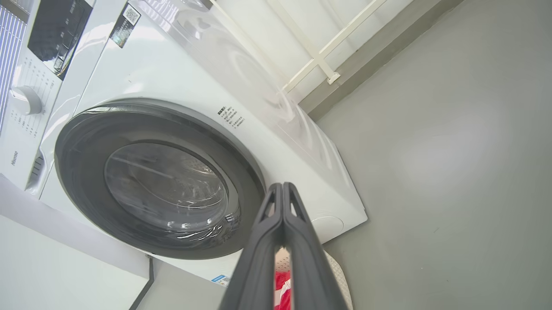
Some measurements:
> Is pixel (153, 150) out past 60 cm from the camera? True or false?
false
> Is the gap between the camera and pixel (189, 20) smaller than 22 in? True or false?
true
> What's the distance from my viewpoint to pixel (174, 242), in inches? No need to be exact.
23 in
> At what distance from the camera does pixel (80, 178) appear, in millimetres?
438 mm
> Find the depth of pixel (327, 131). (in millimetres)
1020 mm
